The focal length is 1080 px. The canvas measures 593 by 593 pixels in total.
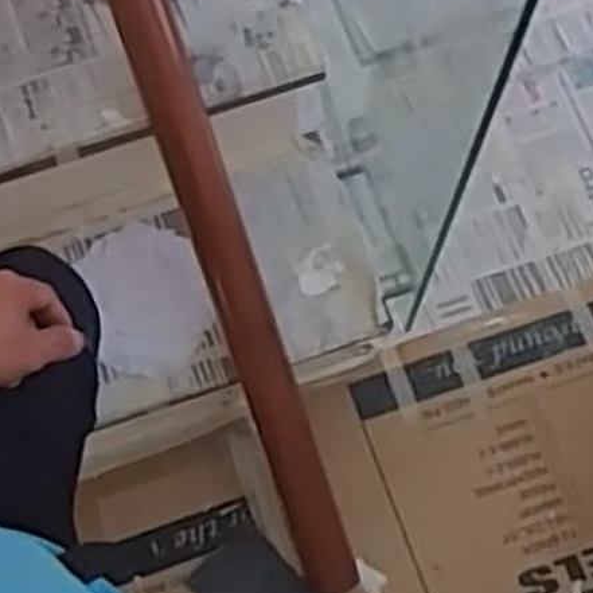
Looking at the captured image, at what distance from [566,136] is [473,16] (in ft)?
1.722

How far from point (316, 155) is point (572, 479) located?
21.56 inches

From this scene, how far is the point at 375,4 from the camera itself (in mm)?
2547

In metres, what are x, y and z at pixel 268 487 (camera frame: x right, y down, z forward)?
(-0.039, 0.258, 1.462)

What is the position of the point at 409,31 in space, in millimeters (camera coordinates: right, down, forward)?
(262, -615, 2495)

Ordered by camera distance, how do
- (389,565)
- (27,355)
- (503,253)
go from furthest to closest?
1. (503,253)
2. (389,565)
3. (27,355)

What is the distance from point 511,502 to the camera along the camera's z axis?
1451 mm

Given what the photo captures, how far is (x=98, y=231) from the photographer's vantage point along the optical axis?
4.445 ft

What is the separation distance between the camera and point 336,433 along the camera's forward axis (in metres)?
1.492

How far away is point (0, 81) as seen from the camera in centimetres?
120.0

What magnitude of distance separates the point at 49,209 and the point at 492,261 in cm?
77.9

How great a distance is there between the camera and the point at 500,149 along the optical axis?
6.922 feet

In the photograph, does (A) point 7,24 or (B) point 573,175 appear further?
(B) point 573,175

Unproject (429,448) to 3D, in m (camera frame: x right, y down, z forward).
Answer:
(0.180, 0.206, 1.479)

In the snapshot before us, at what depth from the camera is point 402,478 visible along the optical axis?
4.828 feet

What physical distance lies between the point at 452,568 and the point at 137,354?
50.2 centimetres

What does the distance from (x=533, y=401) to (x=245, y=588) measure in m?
0.464

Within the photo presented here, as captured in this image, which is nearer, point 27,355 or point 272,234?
point 27,355

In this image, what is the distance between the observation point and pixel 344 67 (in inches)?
96.40

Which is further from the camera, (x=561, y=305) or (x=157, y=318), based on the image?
(x=561, y=305)

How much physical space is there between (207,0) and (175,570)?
2.390 ft

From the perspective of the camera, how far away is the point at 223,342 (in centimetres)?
131.6

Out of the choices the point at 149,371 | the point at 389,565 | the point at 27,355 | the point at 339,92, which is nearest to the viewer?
the point at 27,355
